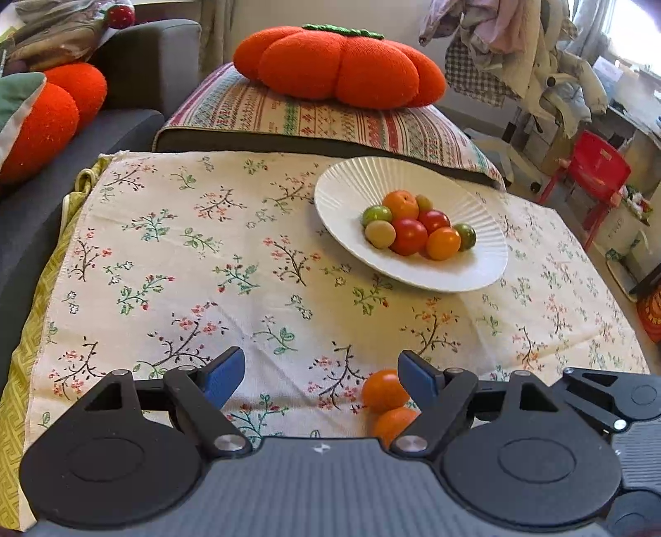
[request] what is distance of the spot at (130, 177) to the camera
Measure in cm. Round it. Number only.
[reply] 29
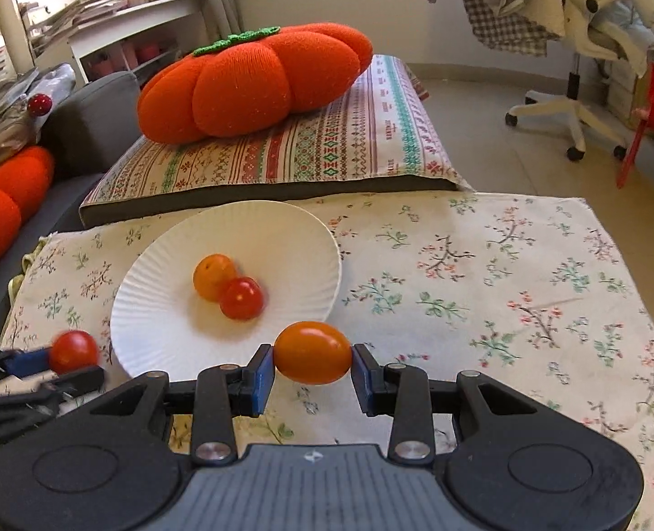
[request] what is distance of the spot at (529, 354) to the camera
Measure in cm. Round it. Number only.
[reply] 23
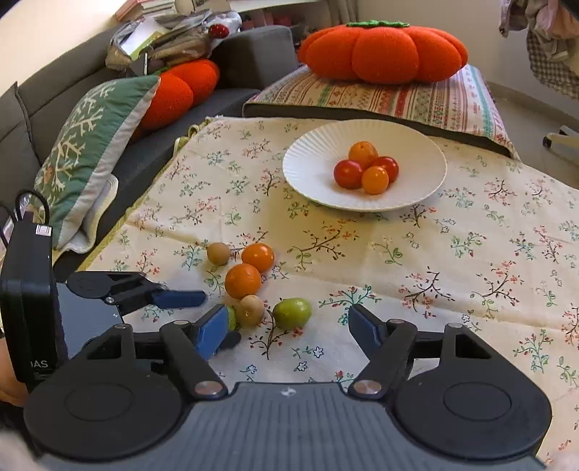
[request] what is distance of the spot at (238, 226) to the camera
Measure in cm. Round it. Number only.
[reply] 34
